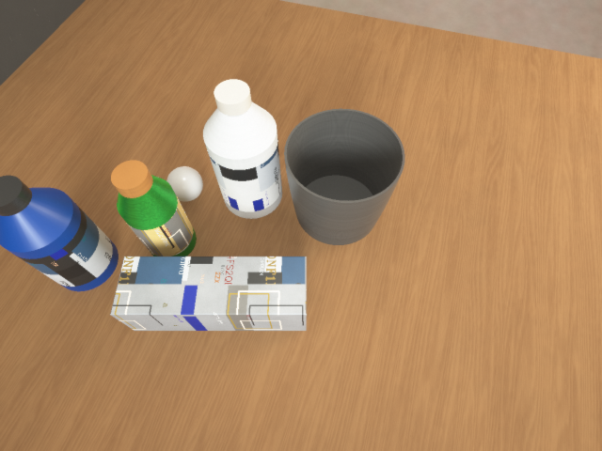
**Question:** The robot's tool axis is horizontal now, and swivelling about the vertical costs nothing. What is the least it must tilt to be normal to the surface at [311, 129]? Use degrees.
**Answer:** 3

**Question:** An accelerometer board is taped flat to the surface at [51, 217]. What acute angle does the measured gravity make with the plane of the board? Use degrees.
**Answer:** 36

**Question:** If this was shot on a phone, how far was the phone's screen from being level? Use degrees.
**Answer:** 29

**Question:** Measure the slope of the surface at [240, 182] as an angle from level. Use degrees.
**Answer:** 90

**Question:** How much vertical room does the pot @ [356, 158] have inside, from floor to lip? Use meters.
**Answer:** 0.097

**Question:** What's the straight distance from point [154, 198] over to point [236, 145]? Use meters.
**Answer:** 0.085

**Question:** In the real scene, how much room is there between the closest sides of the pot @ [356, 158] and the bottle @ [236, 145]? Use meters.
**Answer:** 0.010

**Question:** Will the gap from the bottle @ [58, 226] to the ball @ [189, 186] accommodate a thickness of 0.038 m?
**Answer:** Yes

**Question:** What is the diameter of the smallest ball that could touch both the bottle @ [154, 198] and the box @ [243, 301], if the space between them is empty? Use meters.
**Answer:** 0.018

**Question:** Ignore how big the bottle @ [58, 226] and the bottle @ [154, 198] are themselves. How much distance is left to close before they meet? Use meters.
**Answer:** 0.033

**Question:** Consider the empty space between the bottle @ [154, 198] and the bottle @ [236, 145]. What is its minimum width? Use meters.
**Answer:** 0.045

